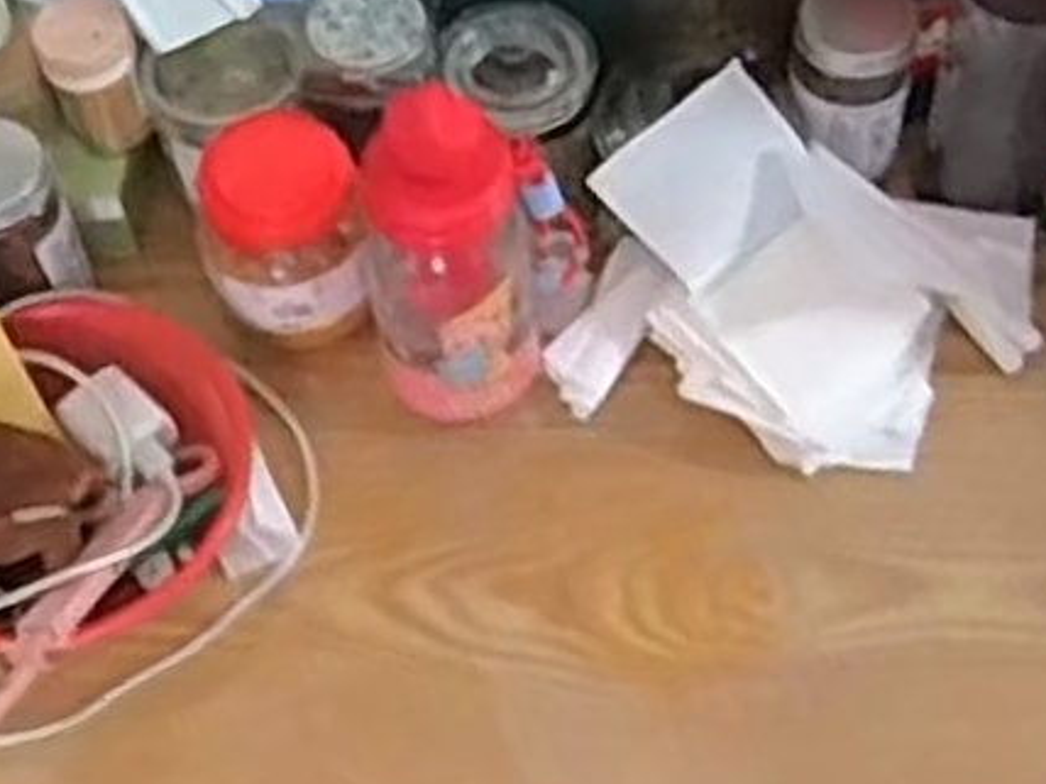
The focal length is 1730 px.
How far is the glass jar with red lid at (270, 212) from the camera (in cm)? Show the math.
Edge pixels: (286, 107), (286, 346)
Real size ≈ 11.7 cm
Apparent size = 346 − 107 = 239 px
Depth = focal length × real size ÷ apparent size = 1730 × 11.7 ÷ 239 = 84.7 cm
